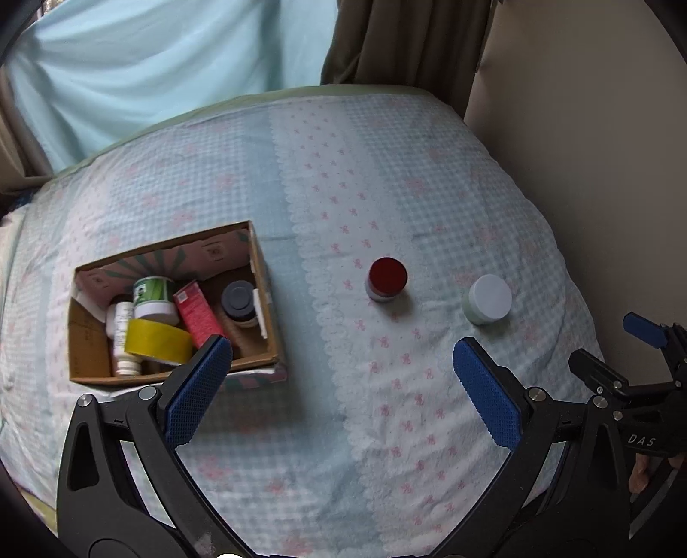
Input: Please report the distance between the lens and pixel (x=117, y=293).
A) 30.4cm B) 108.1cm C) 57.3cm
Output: A
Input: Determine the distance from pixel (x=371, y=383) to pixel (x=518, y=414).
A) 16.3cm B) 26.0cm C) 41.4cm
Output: B
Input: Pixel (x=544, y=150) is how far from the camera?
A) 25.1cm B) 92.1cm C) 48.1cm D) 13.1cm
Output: C
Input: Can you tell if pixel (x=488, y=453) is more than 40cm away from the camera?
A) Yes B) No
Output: B
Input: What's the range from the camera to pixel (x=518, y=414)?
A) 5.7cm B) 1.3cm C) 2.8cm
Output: A
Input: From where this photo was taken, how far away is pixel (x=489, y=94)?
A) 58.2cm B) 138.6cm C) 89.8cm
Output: A
